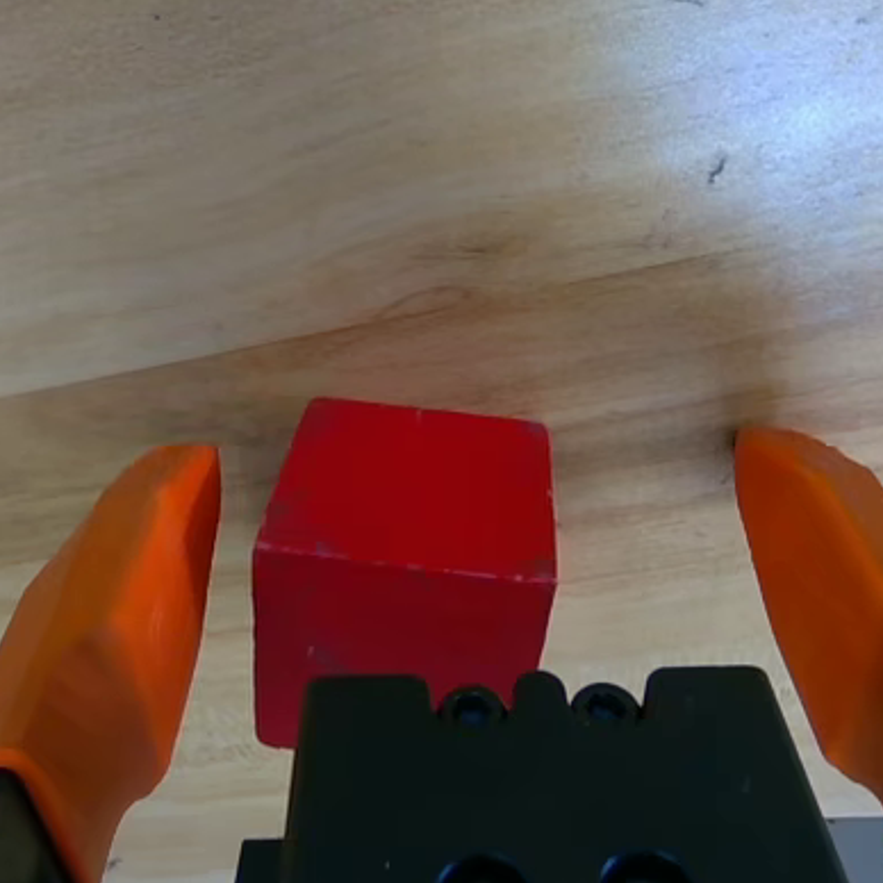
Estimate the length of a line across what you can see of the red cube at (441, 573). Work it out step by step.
Actual span ≈ 3.8 cm
Opposite edges: (253, 573), (556, 573)
Apparent span = 556 − 253 = 303 px
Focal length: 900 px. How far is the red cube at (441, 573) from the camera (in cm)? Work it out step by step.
Distance from the camera = focal length × actual span ÷ apparent span = 900 × 3.8 ÷ 303 = 11.3 cm
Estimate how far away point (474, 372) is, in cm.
14.5
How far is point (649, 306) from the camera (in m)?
0.136
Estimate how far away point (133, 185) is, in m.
0.134
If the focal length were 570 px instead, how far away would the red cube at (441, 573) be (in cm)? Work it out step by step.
Distance from the camera = focal length × actual span ÷ apparent span = 570 × 3.8 ÷ 303 = 7.1 cm
